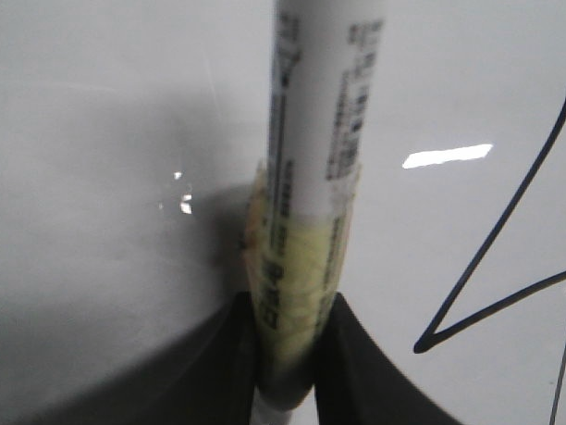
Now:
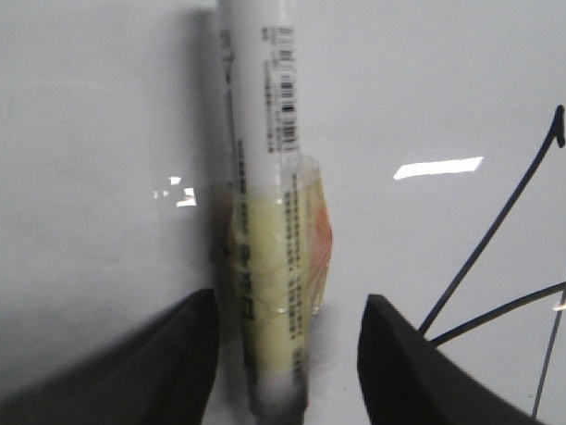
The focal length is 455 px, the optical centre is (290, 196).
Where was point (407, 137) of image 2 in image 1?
[414, 122]
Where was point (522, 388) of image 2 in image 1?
[542, 375]
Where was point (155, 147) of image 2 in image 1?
[155, 142]
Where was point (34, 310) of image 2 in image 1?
[41, 311]
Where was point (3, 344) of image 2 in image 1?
[11, 346]
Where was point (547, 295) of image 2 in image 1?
[565, 279]
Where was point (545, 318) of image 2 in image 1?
[564, 302]
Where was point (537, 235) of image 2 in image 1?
[553, 218]
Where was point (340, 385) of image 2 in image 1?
hidden
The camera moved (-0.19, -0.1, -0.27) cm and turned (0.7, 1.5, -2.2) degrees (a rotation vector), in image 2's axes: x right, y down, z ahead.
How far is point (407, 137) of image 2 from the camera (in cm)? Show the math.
Same point in image 1: (414, 122)
Lens distortion: small
With the camera's turn undone = (414, 122) rotated by (-0.7, -1.5, 2.2) degrees = (404, 133)
Disparity in y = 133 - 137 = -4 px, too small to triangulate
Estimated depth ≈ 14.4 cm
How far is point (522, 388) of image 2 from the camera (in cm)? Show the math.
Same point in image 1: (542, 375)
Lens distortion: small
With the camera's turn undone = (542, 375) rotated by (-0.7, -1.5, 2.2) degrees = (521, 388)
Disparity in x = 521 - 522 = -1 px, too small to triangulate
Estimated depth ≈ 19.2 cm
